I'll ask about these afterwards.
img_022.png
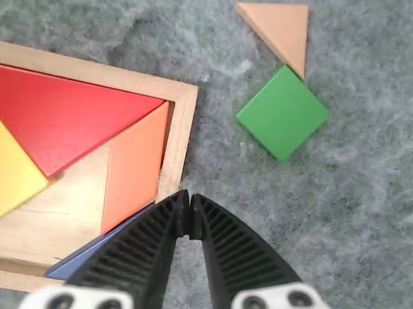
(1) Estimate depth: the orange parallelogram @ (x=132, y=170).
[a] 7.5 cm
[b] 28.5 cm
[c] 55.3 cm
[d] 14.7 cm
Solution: [d]
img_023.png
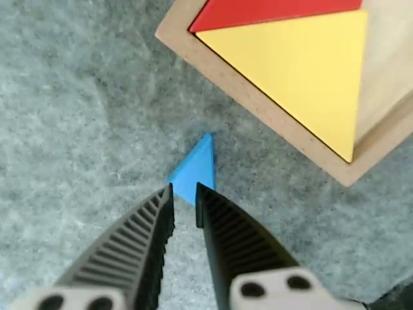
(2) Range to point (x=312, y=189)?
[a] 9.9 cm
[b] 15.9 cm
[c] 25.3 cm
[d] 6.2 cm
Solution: [b]
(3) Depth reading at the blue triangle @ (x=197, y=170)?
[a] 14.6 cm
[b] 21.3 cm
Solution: [a]
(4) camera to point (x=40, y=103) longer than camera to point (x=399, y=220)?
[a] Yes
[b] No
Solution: [b]
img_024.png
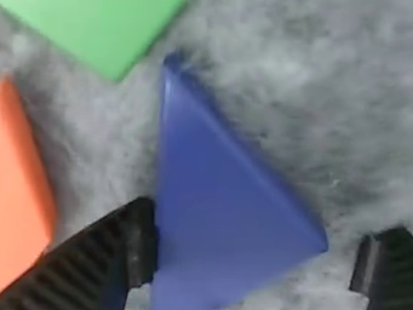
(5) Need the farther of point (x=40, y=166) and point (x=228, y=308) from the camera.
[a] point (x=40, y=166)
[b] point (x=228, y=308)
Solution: [b]
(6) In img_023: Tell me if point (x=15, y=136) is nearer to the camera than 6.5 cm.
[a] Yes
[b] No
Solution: [b]
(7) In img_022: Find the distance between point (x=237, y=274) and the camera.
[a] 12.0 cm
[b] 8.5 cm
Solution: [b]
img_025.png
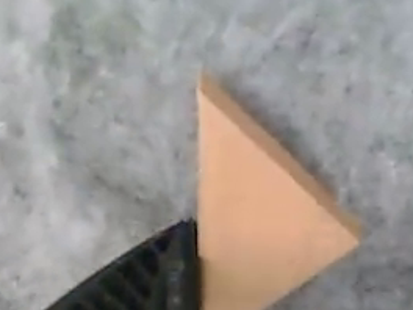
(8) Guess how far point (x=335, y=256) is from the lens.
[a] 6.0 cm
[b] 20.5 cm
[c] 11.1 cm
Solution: [c]
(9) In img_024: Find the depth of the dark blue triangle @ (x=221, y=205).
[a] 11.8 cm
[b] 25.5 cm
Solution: [a]
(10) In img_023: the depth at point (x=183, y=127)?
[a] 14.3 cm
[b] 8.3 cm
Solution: [a]
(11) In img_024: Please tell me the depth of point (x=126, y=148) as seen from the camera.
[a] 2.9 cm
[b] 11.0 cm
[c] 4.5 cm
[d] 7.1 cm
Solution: [b]
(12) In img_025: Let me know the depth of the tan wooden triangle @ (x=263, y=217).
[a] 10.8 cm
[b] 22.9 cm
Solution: [a]
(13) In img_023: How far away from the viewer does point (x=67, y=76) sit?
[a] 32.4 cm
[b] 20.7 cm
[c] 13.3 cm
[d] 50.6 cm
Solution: [c]
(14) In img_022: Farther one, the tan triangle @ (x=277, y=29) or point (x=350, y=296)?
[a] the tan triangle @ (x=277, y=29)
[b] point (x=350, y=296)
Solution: [b]
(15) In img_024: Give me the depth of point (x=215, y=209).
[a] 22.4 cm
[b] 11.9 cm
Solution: [b]
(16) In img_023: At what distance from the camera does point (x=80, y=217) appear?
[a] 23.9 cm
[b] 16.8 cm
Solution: [b]
